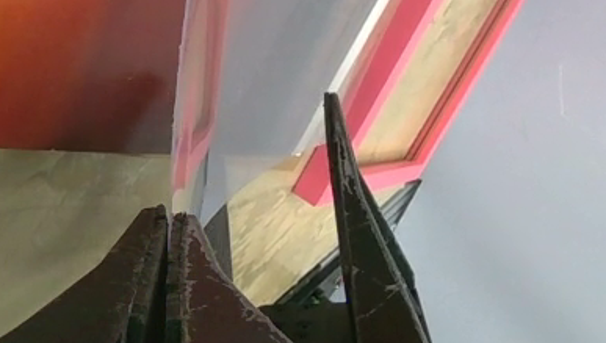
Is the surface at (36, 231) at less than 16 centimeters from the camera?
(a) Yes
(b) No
(b)
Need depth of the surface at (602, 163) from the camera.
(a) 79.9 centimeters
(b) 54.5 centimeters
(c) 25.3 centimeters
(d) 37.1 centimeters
(a)
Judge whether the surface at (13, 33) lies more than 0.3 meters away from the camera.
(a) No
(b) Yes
(a)
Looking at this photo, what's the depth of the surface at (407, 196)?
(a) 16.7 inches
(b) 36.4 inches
(b)
